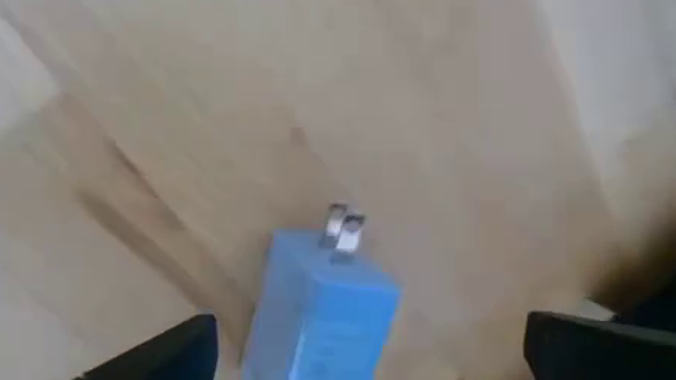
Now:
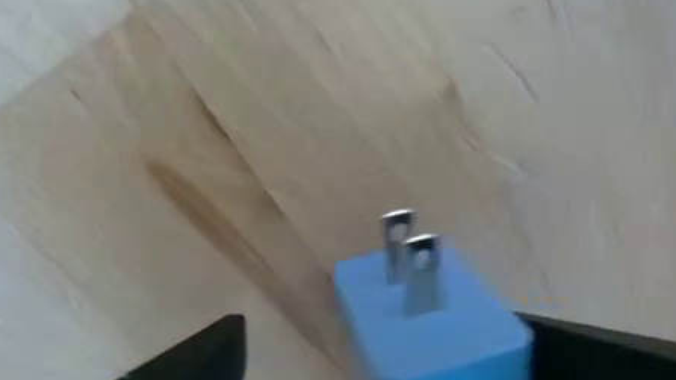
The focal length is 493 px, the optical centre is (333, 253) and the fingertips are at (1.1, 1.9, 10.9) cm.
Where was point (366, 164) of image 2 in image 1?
[244, 183]
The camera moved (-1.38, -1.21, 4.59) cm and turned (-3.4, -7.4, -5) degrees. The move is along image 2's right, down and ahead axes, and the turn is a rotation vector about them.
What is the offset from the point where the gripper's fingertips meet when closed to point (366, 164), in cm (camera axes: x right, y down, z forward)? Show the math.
Same point in image 1: (244, 183)
Lens distortion: small
Without the rotation = (244, 183) rotated by (3.4, 7.4, 5) degrees = (316, 149)
Parallax in x = 316 − 366 = -50 px
Pixels from centre = 316 − 333 = -17 px
Depth = (focal length × move right − pixels from centre × move ahead) / parallax = (493 × (-1.38) − (-17) × 4.59) / (-50) = (-680.34 − (-78.03)) / (-50) = -602.31 / (-50) = 12.0 cm
Right of the camera = (x − centre x) × depth / focal length = (366 − 333) × 12.0 / 493 = 0.8 cm
Down from the camera = (y − centre y) × depth / focal length = (164 − 253) × 12.0 / 493 = -2.2 cm
Offset = (right, down, depth) − fingertips = (0.8, -2.2, 12.0) − (1.1, 1.9, 10.9) = (-0.3, -4.1, 1.1) cm
Is that point where the fingertips would close? no
